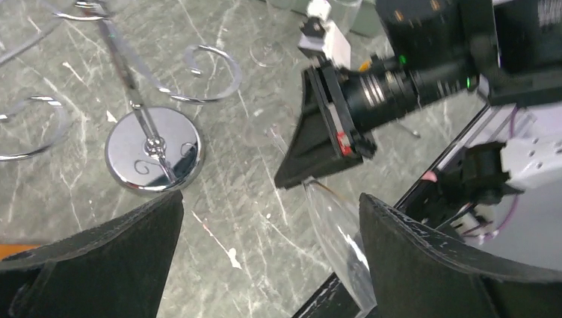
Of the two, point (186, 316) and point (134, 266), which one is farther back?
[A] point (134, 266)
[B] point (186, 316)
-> B
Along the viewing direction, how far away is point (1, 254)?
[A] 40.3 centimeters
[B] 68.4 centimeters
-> A
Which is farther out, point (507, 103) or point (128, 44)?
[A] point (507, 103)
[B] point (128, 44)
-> B
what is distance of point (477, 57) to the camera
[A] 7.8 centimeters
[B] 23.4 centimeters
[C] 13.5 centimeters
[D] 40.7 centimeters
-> B
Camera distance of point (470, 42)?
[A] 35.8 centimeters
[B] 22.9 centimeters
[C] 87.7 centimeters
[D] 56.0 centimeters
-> B
